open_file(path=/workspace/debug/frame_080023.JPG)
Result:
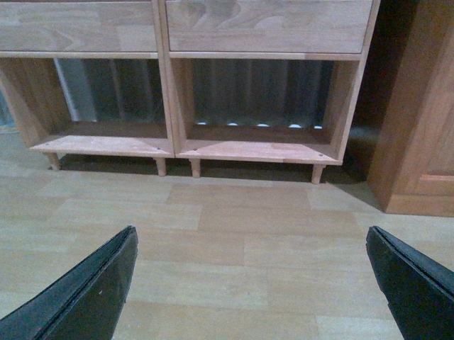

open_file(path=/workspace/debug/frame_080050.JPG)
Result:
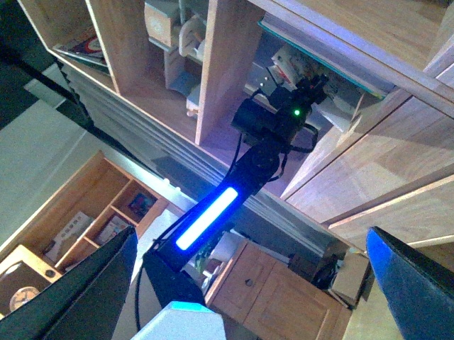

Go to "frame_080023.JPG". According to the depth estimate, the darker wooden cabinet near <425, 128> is 765 mm from the camera.
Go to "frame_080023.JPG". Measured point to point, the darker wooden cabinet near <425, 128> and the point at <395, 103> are 122 mm apart.
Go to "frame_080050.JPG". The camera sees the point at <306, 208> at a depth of 890 mm.
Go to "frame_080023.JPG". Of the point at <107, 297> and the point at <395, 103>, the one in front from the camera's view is the point at <107, 297>.
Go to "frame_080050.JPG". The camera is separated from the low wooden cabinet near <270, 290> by 1615 mm.
